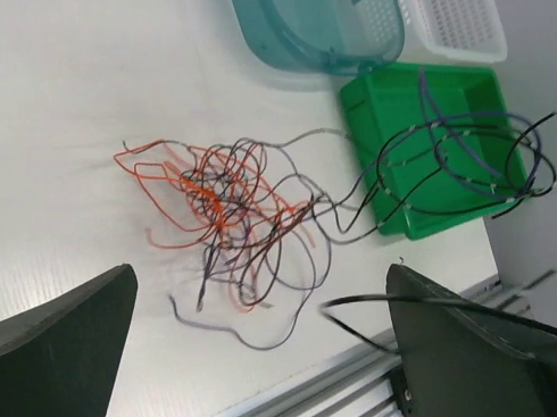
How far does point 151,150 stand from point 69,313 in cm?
37.0

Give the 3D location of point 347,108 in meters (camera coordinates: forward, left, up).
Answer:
(0.631, -0.096, 0.139)

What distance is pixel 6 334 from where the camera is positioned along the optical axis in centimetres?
8.4

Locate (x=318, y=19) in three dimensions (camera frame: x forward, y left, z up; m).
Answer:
(0.650, -0.058, 0.271)

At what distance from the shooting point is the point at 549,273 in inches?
31.80

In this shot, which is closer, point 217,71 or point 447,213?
point 217,71

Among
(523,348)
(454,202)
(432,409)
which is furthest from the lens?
(454,202)

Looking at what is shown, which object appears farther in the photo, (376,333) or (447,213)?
(447,213)

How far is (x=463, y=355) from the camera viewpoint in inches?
3.67

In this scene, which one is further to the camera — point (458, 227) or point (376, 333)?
point (458, 227)

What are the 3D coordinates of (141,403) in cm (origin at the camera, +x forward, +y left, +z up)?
(38.6, 12.2, -17.4)

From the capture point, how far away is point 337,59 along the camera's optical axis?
0.528 m

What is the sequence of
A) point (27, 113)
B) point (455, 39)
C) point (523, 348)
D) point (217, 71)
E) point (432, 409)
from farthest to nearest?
point (455, 39) → point (217, 71) → point (27, 113) → point (432, 409) → point (523, 348)

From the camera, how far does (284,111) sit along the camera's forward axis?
1.873ft

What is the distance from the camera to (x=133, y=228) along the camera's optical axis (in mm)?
420

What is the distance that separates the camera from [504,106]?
813 mm

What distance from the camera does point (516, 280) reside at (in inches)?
33.46

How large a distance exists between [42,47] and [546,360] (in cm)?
45.9

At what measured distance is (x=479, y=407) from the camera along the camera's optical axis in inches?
3.39

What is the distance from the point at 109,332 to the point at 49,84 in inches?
14.05

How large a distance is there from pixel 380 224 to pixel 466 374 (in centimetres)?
53.8

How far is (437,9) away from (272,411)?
74.2cm

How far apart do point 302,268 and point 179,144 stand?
0.203m
